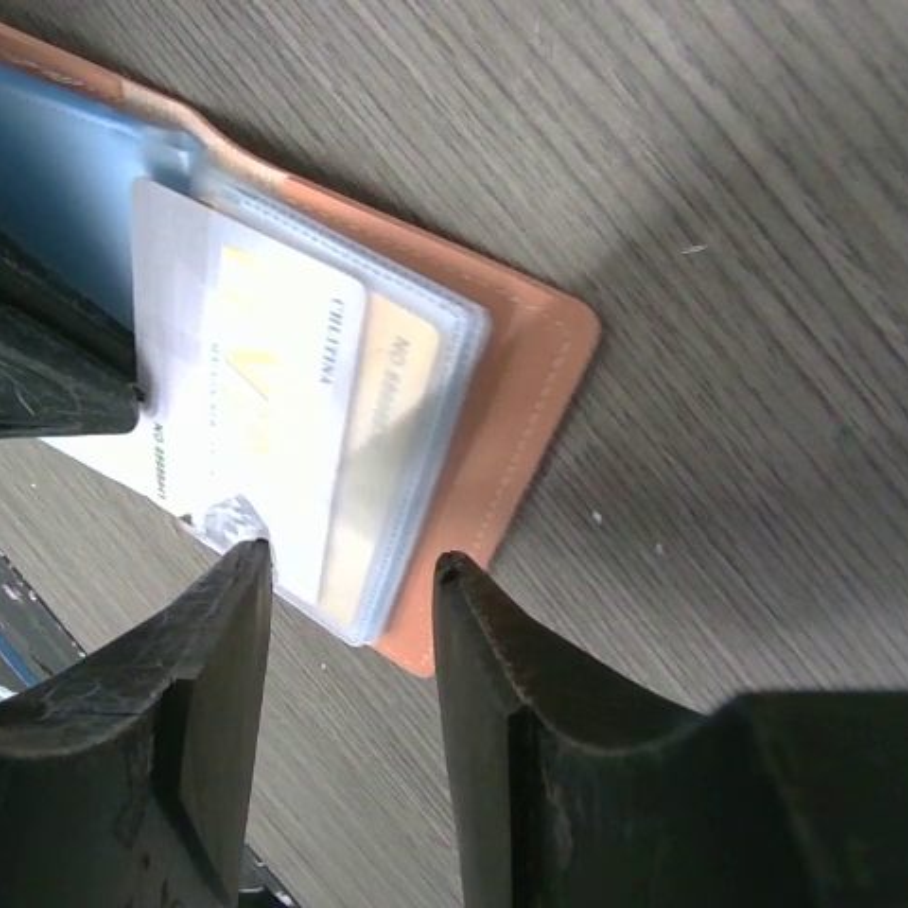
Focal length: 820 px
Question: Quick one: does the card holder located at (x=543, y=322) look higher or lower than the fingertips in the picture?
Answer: higher

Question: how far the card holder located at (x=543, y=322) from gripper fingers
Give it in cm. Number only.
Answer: 5.5

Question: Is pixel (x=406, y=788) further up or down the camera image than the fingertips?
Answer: down

